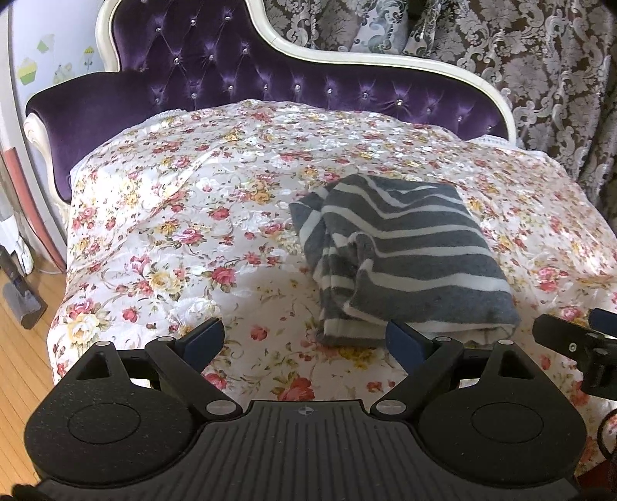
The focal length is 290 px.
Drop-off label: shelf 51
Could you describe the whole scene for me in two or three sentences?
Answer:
A dark gripper with blue-tipped fingers is in front of a bed covered in a floral sheet, with a loosely folded grey-and-white striped cloth lying on it. Behind the bed is a purple tufted headboard with a cream border, and patterned curtains hang in the background. A wooden floor shows at the left.
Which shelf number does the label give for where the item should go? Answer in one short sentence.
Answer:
The label says it should go to shelf 51.
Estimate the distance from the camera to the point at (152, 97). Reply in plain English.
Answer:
I'd estimate 61.7 cm.
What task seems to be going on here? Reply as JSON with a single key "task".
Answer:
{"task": "folding or tidying a piece of fabric on a bed"}
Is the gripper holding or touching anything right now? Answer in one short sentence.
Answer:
The gripper doesn't appear to be holding anything.
